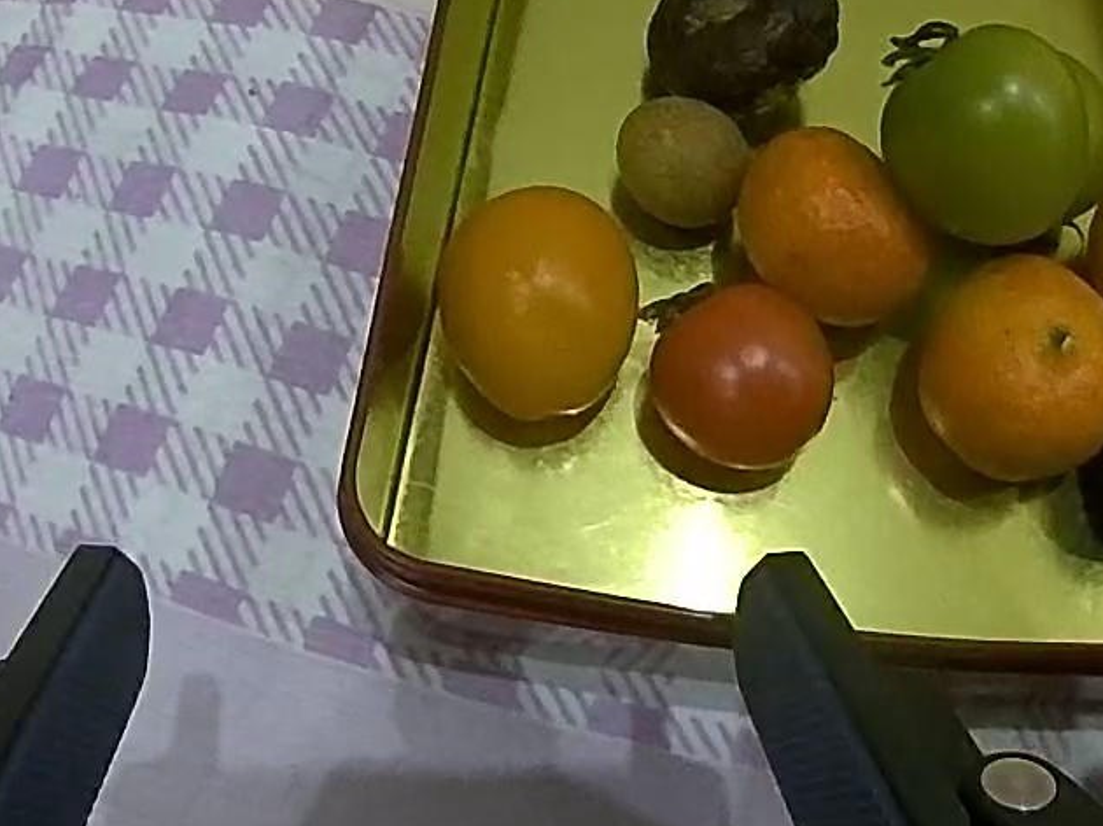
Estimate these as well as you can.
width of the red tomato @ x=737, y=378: 30 mm
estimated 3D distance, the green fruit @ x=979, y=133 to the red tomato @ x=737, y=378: 56 mm
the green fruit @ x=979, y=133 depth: 155 mm
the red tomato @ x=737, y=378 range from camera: 168 mm
